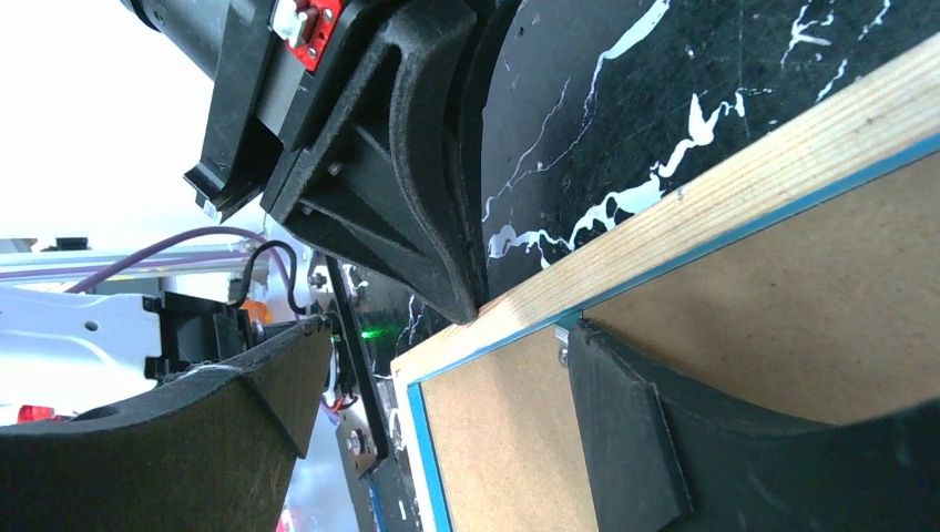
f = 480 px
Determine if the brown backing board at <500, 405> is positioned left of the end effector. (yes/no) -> no
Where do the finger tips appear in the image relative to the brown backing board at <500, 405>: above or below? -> above
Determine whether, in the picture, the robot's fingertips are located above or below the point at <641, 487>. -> above
